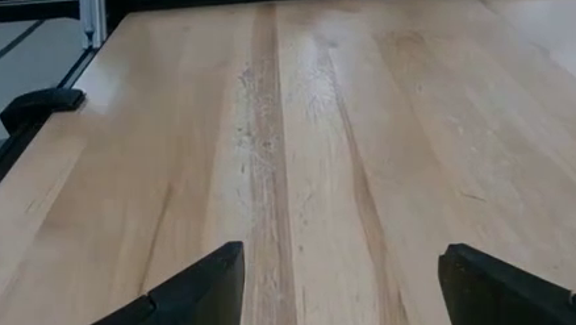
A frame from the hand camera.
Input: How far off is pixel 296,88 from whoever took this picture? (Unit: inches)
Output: 13.7 in
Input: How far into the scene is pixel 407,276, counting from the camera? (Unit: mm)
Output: 193 mm
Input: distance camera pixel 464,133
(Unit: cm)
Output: 28.1 cm
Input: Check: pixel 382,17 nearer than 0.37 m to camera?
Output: nope
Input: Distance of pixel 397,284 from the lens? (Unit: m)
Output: 0.190 m
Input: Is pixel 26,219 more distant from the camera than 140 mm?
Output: yep
